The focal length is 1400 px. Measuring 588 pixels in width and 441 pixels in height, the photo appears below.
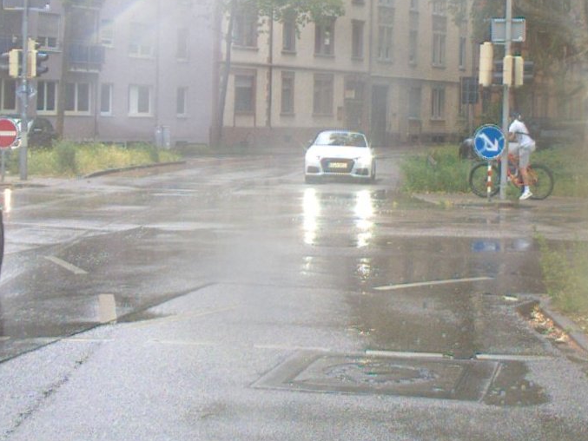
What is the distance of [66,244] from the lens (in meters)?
30.1

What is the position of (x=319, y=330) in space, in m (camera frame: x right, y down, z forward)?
(0.18, 0.74, 9.97)

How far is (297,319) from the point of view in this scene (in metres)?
10.3

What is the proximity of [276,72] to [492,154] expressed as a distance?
50687mm

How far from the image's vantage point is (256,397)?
760 centimetres

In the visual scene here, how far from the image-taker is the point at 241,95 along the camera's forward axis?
7582 centimetres

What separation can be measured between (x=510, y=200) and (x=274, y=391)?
66.4 ft

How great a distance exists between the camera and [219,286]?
12.1 metres

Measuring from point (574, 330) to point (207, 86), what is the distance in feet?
206

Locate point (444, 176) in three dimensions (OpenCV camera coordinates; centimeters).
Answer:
(349, -96, 3255)

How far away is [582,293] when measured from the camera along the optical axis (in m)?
11.3

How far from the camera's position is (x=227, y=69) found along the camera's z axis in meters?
67.1

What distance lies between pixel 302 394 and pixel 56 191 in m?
23.0

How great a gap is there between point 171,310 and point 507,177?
65.6ft

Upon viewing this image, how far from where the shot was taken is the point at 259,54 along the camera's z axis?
75778 millimetres

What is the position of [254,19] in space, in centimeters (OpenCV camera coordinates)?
(-178, -863, 6273)

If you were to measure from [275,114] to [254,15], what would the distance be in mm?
15435

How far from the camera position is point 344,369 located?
843 centimetres
